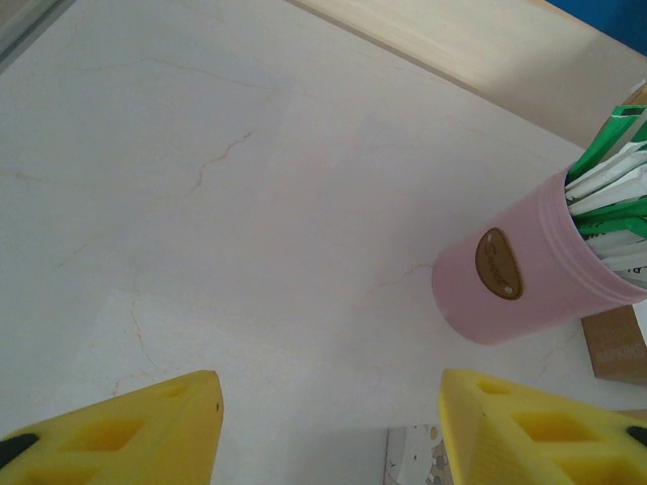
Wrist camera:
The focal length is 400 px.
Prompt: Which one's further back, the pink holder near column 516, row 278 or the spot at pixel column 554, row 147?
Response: The spot at pixel column 554, row 147, it's more distant.

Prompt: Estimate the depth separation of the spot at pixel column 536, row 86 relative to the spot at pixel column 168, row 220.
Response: 21.2 centimetres, approximately.

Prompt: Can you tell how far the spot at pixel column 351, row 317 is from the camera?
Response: It's 33.9 centimetres away.

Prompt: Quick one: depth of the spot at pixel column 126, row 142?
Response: It's roughly 34.0 centimetres from the lens.

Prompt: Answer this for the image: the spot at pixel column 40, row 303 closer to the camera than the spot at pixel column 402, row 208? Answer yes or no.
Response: Yes.

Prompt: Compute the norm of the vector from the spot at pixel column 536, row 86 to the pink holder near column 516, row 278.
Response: 37.1 centimetres or so.

